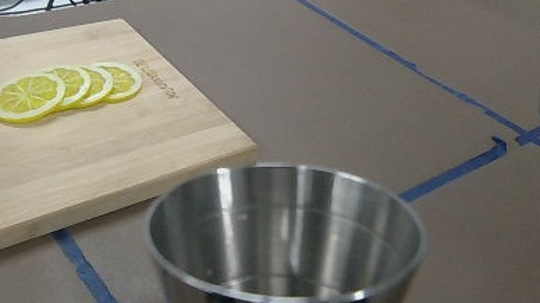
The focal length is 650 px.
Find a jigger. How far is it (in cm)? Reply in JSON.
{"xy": [288, 263], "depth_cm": 14.5}
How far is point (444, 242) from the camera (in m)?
0.45
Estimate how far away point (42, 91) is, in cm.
50.8
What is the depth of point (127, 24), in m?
0.64
